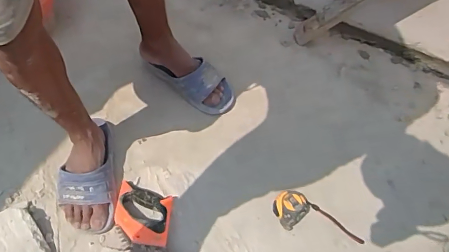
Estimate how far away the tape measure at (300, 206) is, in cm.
82.8
